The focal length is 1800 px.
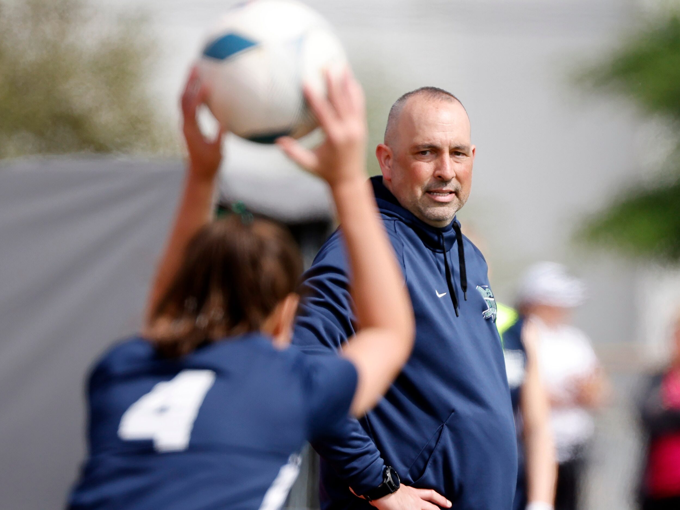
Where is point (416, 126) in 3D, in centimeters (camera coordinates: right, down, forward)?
(26, -43, 604)

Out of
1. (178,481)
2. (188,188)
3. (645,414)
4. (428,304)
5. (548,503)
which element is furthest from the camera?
(645,414)

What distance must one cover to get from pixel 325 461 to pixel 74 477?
639 centimetres

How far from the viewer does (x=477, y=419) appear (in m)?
5.58

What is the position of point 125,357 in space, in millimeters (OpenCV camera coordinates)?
(-467, 223, 3912)

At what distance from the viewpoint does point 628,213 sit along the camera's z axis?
53650mm

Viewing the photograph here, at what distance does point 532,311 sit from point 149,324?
31.0 ft

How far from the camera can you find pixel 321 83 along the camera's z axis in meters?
4.07

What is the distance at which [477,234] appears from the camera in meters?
9.30

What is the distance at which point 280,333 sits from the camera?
13.6 ft

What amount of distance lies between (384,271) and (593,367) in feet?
32.0

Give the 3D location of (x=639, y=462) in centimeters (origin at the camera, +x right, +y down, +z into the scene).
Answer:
(255, 176, 1532)

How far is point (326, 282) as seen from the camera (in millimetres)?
5625

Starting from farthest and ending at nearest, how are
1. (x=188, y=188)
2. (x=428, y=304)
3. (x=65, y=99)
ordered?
(x=65, y=99) → (x=428, y=304) → (x=188, y=188)

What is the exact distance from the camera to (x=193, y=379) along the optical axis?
148 inches

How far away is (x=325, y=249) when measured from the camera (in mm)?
5941

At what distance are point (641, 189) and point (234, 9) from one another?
5083 centimetres

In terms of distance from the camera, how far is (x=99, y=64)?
95.1 ft

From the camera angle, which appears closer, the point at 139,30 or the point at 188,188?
the point at 188,188

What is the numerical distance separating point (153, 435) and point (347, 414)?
1.52 feet

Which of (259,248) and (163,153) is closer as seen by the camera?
(259,248)

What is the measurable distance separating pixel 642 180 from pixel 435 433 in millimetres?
51146

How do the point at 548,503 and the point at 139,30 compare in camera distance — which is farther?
the point at 139,30
